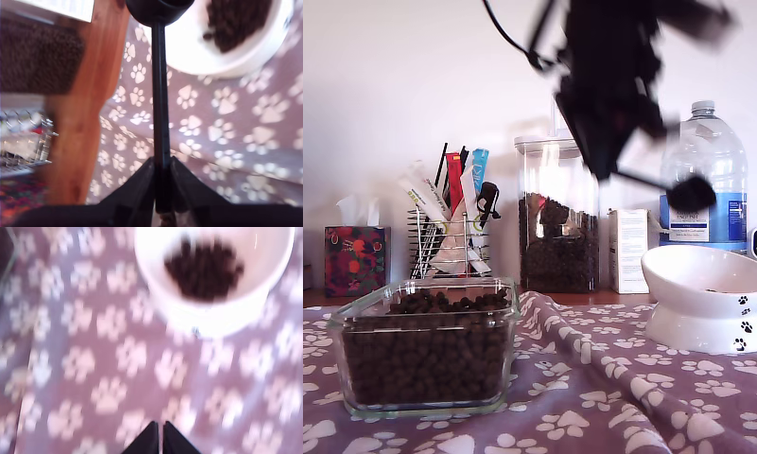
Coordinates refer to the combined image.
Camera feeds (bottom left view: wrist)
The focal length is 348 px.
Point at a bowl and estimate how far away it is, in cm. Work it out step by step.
Position in the image: (265, 241)
Endpoints: (135, 255), (290, 255)
Apparent size = 290 - 135 = 155 px
Real size: about 12.5 cm
Distance = focal length * real size / apparent size = 348 * 12.5 / 155 = 28.1 cm
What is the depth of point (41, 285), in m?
0.35
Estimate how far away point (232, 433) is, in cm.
30.6
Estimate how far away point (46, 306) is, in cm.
34.1
